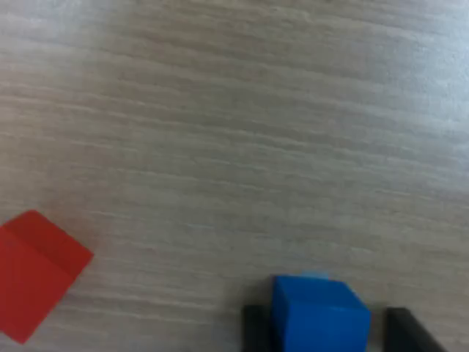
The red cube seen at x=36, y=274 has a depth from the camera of 0.126m.
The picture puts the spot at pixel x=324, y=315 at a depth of 0.134m.
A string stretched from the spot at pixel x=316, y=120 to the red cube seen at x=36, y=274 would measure 0.098m.
